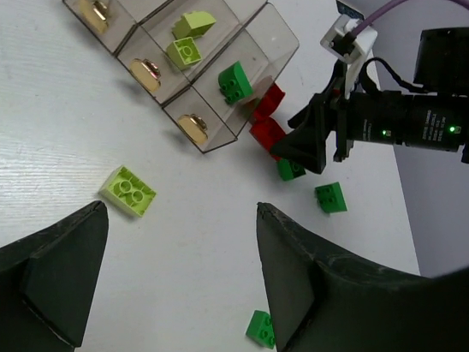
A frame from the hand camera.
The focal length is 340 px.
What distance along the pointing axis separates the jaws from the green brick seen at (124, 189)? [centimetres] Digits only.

12.4

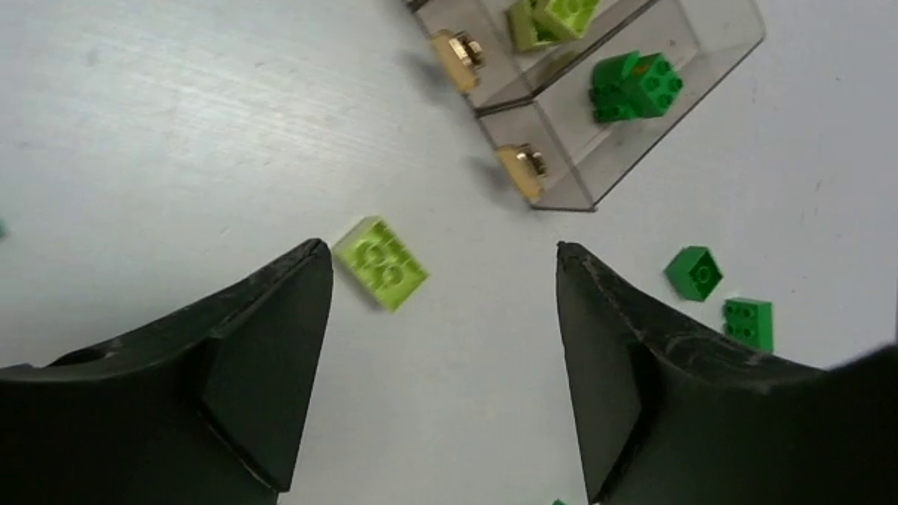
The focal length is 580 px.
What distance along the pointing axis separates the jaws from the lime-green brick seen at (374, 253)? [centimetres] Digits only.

10.2

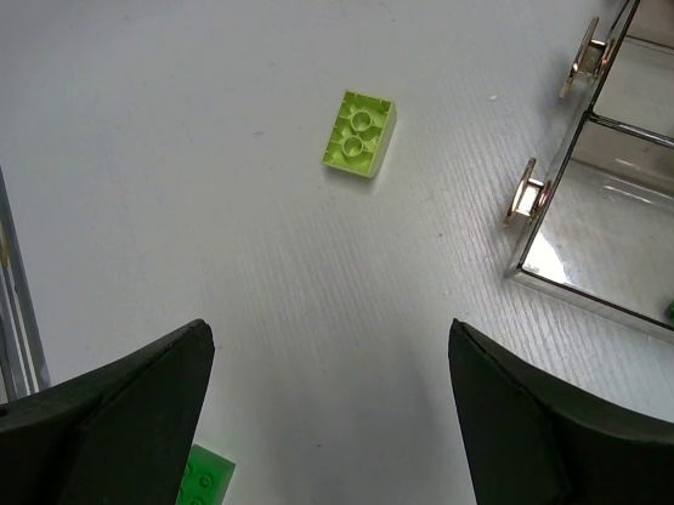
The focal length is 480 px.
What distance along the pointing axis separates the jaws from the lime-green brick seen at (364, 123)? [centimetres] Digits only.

17.9

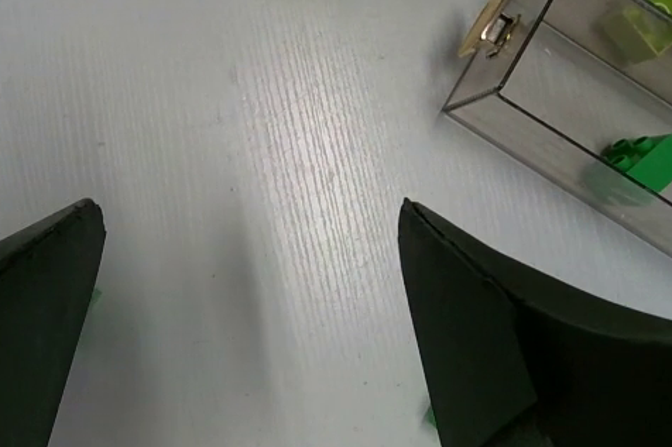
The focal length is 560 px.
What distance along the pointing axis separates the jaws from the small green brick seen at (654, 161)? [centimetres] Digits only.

9.4

